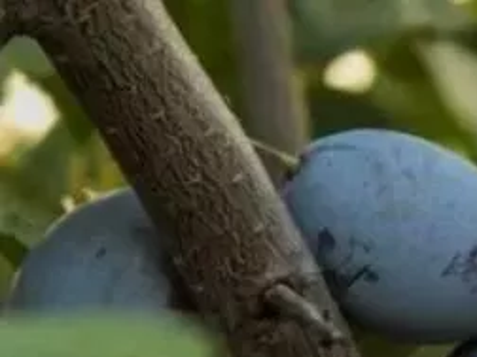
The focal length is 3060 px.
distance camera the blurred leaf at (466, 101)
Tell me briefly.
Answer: About 0.680 m.
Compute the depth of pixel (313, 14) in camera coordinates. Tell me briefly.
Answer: Roughly 0.718 m.
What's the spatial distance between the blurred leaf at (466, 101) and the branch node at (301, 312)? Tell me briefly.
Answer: About 0.255 m.
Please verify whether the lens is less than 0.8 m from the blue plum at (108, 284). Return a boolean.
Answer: true
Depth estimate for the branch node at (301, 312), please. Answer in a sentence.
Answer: Its depth is about 0.433 m.
